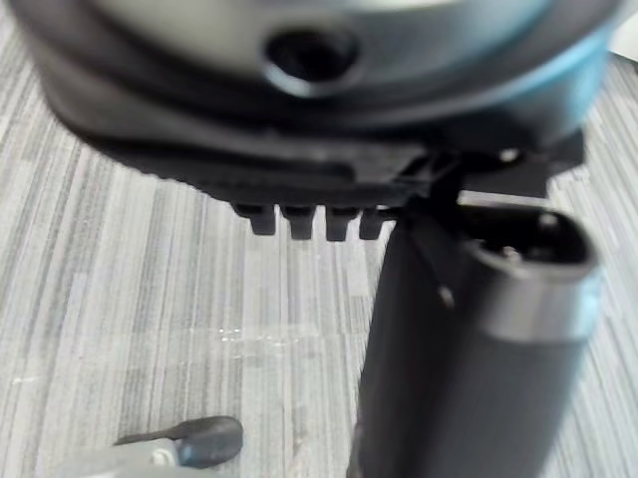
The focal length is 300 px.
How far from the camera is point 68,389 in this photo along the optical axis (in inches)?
19.53

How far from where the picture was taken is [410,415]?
0.055 metres

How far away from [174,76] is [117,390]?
0.638 m

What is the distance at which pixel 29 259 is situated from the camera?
538 millimetres

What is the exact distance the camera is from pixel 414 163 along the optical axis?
5.5cm

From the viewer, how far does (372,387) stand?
0.220 ft

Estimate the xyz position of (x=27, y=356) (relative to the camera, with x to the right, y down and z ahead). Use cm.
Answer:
(-51.8, 17.0, 49.6)

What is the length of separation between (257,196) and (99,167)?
2.435ft

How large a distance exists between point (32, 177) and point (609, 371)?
53.50 inches

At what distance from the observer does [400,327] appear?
5.7 centimetres

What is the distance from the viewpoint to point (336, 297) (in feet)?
2.112

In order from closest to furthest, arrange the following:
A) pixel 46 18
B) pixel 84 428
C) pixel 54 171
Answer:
pixel 46 18 < pixel 84 428 < pixel 54 171

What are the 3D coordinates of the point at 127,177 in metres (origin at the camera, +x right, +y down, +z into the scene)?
(-0.433, -0.166, 0.627)

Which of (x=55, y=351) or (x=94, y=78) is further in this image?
(x=55, y=351)

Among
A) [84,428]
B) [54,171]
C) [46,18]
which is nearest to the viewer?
[46,18]

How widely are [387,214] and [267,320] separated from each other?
1.819 feet

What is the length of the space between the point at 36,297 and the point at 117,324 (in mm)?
147

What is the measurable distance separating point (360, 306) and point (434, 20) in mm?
629

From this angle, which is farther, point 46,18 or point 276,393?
point 276,393

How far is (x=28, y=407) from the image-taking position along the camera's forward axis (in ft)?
1.561

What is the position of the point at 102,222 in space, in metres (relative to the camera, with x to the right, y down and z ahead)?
(-0.459, -0.067, 0.592)

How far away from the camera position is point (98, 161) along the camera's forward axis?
0.623 metres

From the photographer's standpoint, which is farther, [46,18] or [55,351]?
[55,351]
